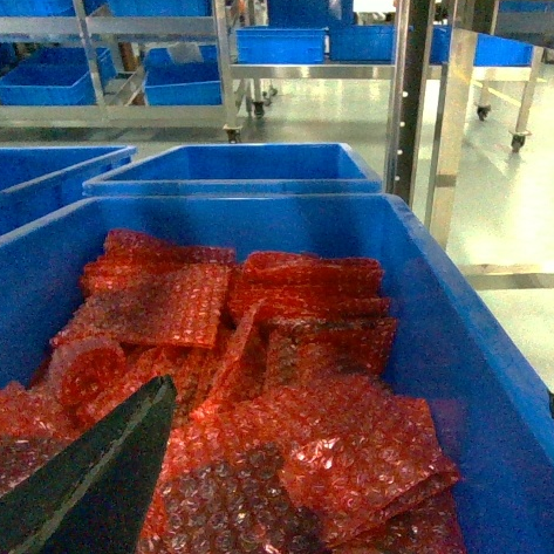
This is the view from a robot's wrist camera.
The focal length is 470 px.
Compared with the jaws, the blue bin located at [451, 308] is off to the right.
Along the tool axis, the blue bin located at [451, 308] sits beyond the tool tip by 5.7 in.
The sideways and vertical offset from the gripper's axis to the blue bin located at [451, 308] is 2.5 in right and 2.9 in down.
